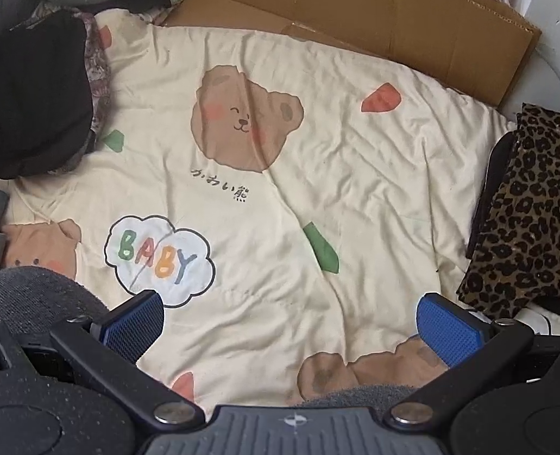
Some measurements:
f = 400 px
- Kindly provide the distance between the surface at <41, 118> and the surface at <419, 36>. Give it in millimetres.
= 631
- From this vantage point, how far off is the surface at <267, 282>, in millimetres?
= 513
- Taking depth into account, what's the distance between the surface at <174, 451> and the surface at <267, 282>, in millimetres?
= 464
- Please report the distance between the lens and the surface at <174, 451>. Give it in millimetres.
= 50
- camera to the surface at <10, 86> distance pls
Give it in millimetres.
= 550
- Given 1000 mm, is the surface at <419, 36> nearer the camera than that?
= yes
